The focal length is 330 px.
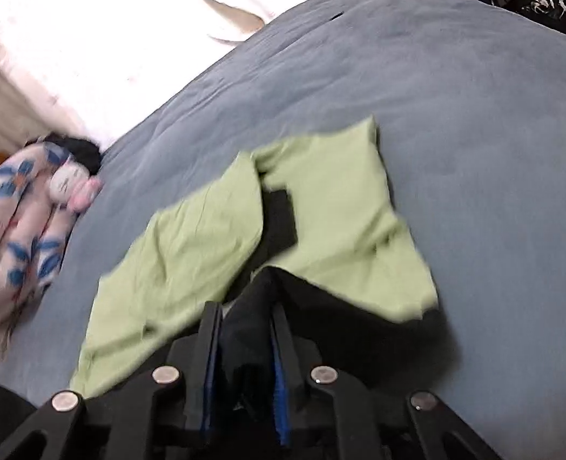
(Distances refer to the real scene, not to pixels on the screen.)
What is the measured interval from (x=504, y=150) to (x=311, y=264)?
243 millimetres

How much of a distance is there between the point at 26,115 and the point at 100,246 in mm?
1147

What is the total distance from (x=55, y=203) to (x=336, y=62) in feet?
3.508

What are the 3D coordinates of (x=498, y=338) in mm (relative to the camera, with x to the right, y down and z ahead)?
(158, 77, 193)

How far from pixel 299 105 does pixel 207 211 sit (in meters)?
0.278

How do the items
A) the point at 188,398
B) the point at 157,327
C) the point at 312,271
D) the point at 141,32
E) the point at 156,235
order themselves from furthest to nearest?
1. the point at 141,32
2. the point at 156,235
3. the point at 157,327
4. the point at 312,271
5. the point at 188,398

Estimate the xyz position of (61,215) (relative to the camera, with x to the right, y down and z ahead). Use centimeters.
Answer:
(-79.5, -5.2, 99.6)

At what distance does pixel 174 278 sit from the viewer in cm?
42.3

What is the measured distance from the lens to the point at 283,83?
0.681 metres

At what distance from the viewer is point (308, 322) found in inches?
5.00

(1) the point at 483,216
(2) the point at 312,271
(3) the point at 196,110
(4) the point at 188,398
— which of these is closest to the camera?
(4) the point at 188,398

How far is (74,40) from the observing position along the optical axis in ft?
3.442

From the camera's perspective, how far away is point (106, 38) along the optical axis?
1.085 meters

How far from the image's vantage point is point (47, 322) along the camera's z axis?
0.700m

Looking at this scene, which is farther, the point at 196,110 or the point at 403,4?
the point at 196,110

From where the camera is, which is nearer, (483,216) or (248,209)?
(483,216)

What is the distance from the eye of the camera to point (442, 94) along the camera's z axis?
38.6 cm

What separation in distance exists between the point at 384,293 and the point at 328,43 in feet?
2.100

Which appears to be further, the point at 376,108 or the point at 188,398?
the point at 376,108

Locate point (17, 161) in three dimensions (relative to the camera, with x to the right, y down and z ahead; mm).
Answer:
(-912, -238, 853)

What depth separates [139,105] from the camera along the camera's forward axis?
1.327m

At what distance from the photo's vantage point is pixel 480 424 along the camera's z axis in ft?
0.538

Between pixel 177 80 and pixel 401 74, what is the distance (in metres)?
1.126
